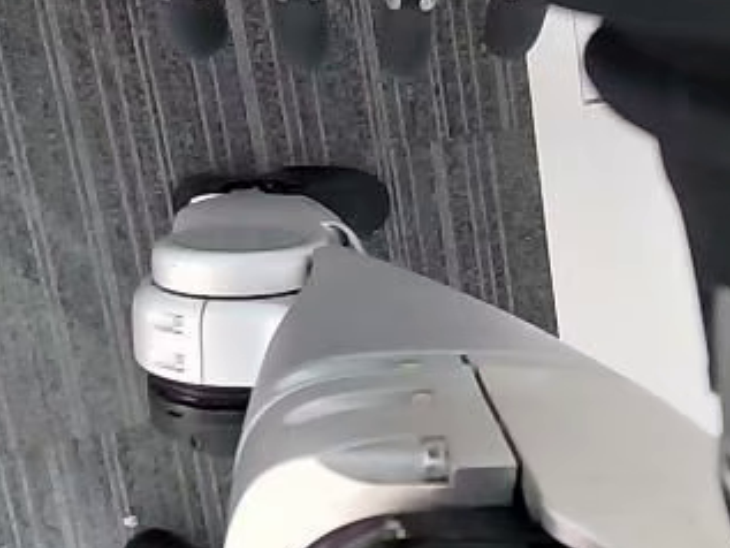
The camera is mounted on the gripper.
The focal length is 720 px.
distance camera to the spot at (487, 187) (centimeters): 68.8
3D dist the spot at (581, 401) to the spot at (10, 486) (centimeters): 67.0
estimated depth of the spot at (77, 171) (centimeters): 62.8
